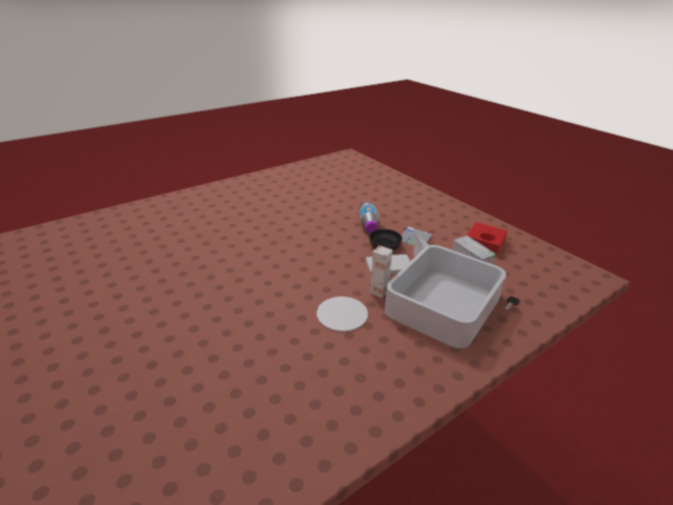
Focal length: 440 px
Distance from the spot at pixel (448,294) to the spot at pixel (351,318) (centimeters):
22
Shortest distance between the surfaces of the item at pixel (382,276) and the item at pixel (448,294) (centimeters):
2
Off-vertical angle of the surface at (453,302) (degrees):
90
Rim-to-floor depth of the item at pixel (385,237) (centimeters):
2
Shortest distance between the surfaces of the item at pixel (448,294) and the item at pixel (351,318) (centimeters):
4
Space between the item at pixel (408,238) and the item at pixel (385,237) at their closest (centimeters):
1
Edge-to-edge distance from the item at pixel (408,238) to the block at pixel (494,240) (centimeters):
8
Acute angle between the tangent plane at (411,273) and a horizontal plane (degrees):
89
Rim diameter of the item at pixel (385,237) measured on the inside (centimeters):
8
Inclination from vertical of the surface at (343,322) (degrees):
90
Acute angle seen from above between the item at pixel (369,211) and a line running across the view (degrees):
87
